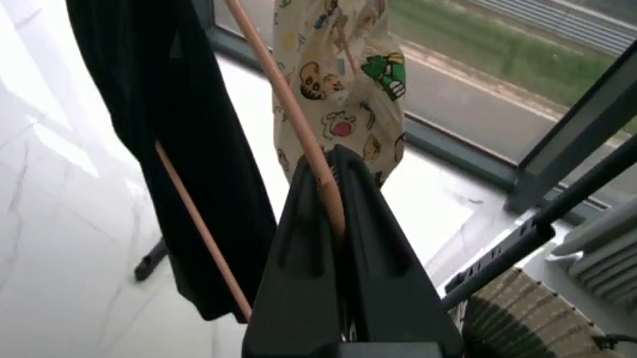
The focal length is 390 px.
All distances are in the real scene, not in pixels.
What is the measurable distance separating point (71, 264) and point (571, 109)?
1.561 metres

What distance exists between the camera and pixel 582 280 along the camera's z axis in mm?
1311

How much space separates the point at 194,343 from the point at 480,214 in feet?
3.399

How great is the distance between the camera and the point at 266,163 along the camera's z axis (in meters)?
1.411

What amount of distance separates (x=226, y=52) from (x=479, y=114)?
1.069m

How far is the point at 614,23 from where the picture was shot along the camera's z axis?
3.421ft

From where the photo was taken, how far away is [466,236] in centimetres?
135.9

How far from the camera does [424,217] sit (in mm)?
1379

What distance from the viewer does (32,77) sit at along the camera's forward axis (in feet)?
4.685

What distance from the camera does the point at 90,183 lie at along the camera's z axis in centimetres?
122.1

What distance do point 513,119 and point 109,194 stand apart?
1.373m

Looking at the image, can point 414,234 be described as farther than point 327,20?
Yes

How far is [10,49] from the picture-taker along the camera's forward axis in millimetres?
1490

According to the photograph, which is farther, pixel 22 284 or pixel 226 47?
pixel 226 47

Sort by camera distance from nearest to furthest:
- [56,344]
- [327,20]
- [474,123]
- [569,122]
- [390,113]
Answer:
1. [390,113]
2. [327,20]
3. [56,344]
4. [569,122]
5. [474,123]

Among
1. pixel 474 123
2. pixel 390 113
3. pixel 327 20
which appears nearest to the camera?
pixel 390 113

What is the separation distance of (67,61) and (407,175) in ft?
4.691

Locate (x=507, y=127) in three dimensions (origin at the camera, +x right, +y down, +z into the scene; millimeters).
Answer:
(661, -182, 1397)

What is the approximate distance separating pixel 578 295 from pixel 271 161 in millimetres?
1106

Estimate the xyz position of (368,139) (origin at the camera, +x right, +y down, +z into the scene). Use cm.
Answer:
(5.4, -4.4, 43.2)

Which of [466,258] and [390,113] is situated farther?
[466,258]

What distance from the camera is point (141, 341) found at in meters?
1.011

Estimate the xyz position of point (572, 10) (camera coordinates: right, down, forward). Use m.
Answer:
(0.687, -0.457, 1.068)
